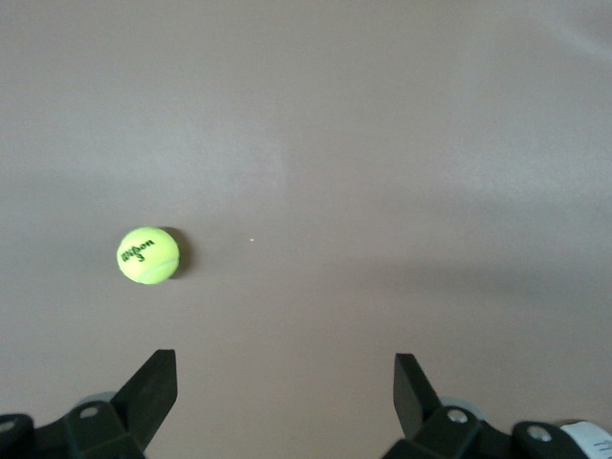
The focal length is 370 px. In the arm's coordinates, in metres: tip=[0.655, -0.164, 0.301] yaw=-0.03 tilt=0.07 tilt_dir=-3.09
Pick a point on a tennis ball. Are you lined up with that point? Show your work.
Tennis ball: pixel (148, 254)
Going straight down, the gripper lands at: (318, 259)
Error right in the picture: about -0.191 m
Error up in the picture: about 0.017 m
Picture right, in the arm's axes = (cos(yaw), sin(yaw)) = (cos(-0.03), sin(-0.03)) = (1.000, -0.030)
Picture up, in the arm's axes = (-sin(yaw), cos(yaw)) = (0.030, 1.000)
Move = error right * picture right + error up * picture up = -0.191 * (1.000, -0.030) + 0.017 * (0.030, 1.000) = (-0.190, 0.023) m
Target = tip + move = (0.655, -0.164) + (-0.190, 0.023) = (0.465, -0.141) m
Length of the move = sqrt((-0.190)^2 + 0.023^2) = 0.191 m
Lined up (within 0.02 m)? 0.191 >= 0.02, so no
